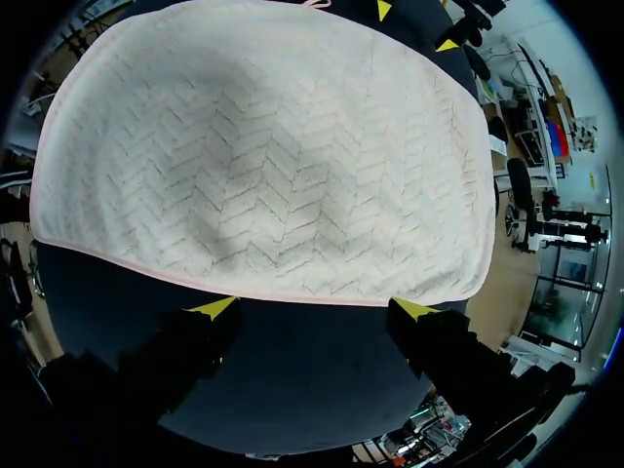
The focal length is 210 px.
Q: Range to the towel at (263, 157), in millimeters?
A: The camera is 157 millimeters from the towel at (263, 157).
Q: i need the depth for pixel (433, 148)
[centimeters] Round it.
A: 20 centimeters, roughly.
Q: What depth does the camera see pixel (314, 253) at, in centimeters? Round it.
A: Close to 17 centimeters.
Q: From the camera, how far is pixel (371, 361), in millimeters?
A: 206 millimeters, roughly.
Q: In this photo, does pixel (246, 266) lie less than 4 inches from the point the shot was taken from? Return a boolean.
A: false
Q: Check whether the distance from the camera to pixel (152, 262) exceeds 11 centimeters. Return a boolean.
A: true
